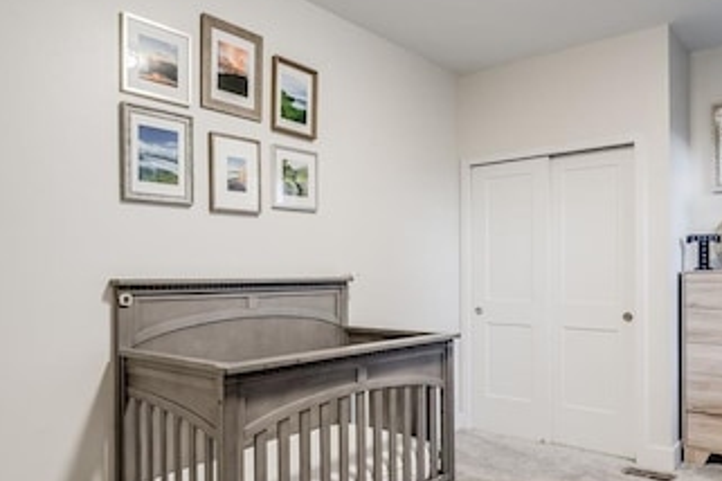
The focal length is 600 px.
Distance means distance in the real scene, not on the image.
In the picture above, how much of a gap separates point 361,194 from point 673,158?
1847 mm

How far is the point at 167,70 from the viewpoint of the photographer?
251 centimetres

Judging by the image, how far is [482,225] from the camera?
14.1 feet

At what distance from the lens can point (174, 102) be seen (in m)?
2.53

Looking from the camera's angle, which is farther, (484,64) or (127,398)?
(484,64)

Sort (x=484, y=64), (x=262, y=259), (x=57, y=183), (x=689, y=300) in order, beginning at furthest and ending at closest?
1. (x=484, y=64)
2. (x=689, y=300)
3. (x=262, y=259)
4. (x=57, y=183)

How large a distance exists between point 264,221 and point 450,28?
5.56 ft

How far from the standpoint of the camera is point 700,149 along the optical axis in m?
3.93

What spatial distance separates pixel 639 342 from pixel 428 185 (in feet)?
5.40

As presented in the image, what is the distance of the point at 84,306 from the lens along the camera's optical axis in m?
2.19

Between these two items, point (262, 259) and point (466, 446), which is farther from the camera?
point (466, 446)

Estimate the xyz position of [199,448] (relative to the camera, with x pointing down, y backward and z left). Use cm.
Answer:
(73, -203, 56)

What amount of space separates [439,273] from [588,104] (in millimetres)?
1441

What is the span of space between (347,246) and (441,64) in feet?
5.39

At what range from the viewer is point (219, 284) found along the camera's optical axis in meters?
2.58

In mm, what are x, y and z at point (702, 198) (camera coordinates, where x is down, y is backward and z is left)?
(-257, -3897, -2200)

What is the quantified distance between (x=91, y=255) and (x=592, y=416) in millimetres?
3103

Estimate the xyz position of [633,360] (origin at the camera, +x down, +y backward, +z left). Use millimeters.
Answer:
(734, -3589, -1635)

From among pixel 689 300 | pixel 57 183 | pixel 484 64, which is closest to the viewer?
pixel 57 183

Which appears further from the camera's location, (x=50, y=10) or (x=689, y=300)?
(x=689, y=300)

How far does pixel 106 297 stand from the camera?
2258 millimetres

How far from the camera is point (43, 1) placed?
7.05 feet

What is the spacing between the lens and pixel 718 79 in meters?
3.92
